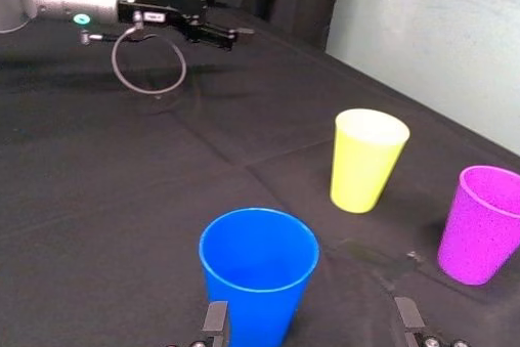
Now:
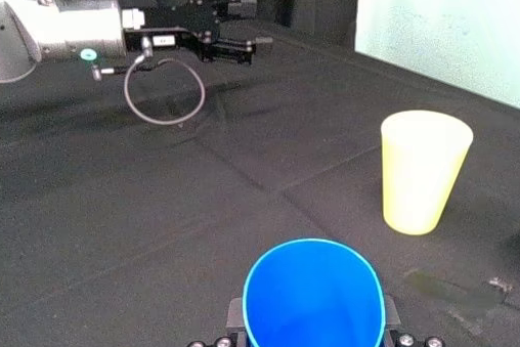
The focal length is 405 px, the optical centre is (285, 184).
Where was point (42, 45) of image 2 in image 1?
[39, 3]
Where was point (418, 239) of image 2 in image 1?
[356, 216]
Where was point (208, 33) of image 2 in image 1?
[196, 16]
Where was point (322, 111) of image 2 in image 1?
[289, 102]
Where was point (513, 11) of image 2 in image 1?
[468, 39]
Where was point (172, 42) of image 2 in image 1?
[161, 19]
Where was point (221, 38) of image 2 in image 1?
[207, 23]
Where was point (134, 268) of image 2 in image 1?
[109, 213]
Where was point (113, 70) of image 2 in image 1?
[101, 36]
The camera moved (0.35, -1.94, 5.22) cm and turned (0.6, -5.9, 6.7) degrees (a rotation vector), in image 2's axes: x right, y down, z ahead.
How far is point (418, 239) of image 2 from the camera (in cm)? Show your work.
Match in image 1: (356, 216)
Lens distortion: small
Corrected for the turn = (356, 216) rotated by (-0.6, 5.9, -6.7) degrees = (404, 210)
Parallax in y = 210 − 239 = -29 px
Pixels from centre = 210 − 184 = 26 px
Depth = (focal length × move down − pixels from centre × move ahead) / parallax = (405 × (-1.94) − 26 × 5.22) / (-29) = (-785.7 − 135.72) / (-29) = -921.42 / (-29) = 31.8 cm
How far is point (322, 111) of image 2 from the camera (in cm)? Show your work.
Match in image 1: (289, 102)
Lens distortion: small
Corrected for the turn = (289, 102) rotated by (-0.6, 5.9, -6.7) degrees = (321, 104)
Parallax in y = 104 − 111 = -7 px, too small to triangulate
Depth by eye ≈ 50.9 cm
